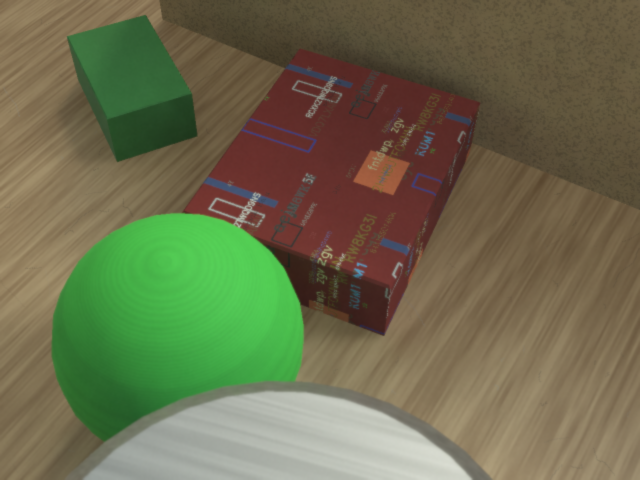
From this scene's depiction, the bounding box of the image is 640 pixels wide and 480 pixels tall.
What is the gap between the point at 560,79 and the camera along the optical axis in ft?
0.90

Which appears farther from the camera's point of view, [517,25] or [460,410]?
[517,25]

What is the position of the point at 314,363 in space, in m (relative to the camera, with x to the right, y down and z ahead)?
(-0.002, 0.037, 0.256)

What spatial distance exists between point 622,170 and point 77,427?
0.625 ft

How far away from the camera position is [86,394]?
19.9 cm

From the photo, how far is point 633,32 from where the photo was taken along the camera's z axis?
25.1 centimetres

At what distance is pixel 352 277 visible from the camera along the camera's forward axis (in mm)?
245

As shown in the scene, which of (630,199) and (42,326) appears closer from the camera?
(42,326)

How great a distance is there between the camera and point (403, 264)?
249 mm

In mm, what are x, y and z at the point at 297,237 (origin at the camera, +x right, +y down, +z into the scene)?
(-7, -1, 252)

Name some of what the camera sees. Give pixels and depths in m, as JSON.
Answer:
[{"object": "ball", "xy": [171, 319], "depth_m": 0.192}]

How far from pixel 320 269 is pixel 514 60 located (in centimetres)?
9.6

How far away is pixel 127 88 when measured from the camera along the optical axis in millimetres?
298

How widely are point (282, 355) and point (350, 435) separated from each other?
8.6 centimetres

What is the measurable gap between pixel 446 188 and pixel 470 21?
0.178 feet

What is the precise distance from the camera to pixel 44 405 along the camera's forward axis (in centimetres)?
24.6

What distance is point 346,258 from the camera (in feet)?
0.81
